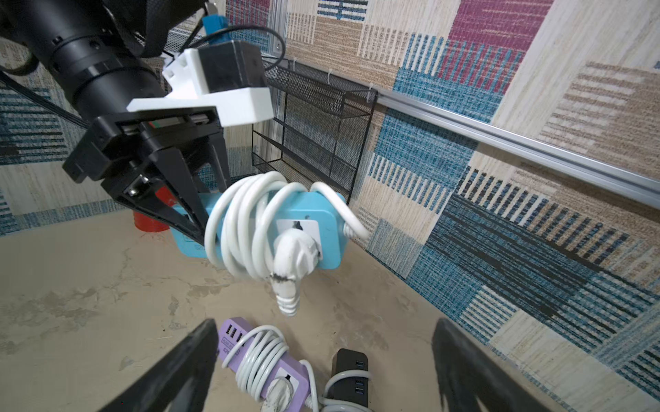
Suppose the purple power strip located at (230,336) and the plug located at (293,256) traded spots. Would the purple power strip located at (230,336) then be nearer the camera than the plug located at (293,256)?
yes
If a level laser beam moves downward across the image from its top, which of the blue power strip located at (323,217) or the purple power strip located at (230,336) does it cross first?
the blue power strip
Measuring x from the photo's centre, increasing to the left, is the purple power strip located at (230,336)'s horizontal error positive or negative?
positive
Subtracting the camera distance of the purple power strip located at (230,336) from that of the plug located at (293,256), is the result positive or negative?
negative
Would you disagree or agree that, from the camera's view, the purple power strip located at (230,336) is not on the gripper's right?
agree
